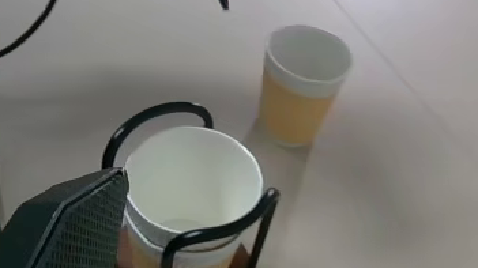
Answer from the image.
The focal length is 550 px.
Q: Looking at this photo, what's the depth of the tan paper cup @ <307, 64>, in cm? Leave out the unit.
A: 46.4
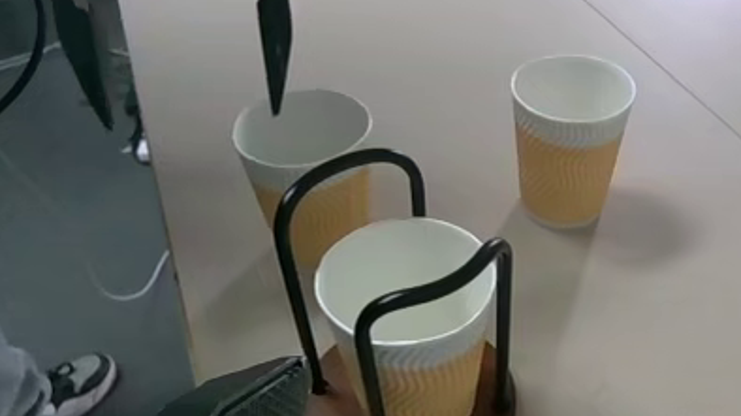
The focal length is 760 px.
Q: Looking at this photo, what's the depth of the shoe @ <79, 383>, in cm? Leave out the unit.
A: 134.0
